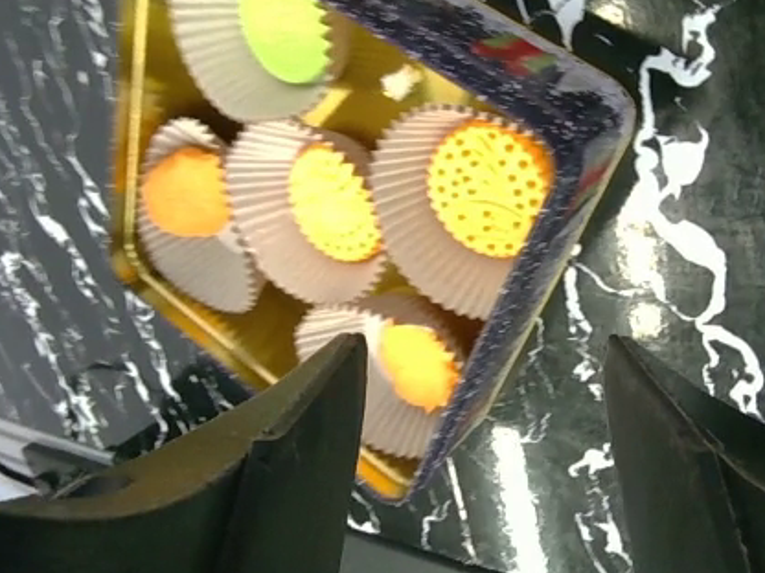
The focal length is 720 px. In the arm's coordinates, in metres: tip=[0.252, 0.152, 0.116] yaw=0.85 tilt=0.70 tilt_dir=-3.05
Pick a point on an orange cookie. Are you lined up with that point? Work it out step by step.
Orange cookie: at (182, 191)
Going straight down, the gripper lands at: (656, 207)
Offset right in the picture ≈ -0.192 m
Offset up in the picture ≈ -0.016 m, ignoring height (the point only appears above the landing spot because of the viewpoint)
Picture right, in the arm's axes = (cos(yaw), sin(yaw)) = (cos(0.85), sin(0.85)) = (0.660, 0.751)
Picture up, in the arm's axes = (-sin(yaw), cos(yaw)) = (-0.751, 0.660)
Move = offset right × picture right + offset up × picture up = -0.192 × (0.660, 0.751) + (-0.016) × (-0.751, 0.660) = (-0.115, -0.155) m
Goal = tip + move = (0.252, 0.152) + (-0.115, -0.155) = (0.137, -0.003) m
Length of the move = √((-0.115)² + (-0.155)²) = 0.193 m
Lined up (within 0.02 m)? 0.193 ≥ 0.02, so no
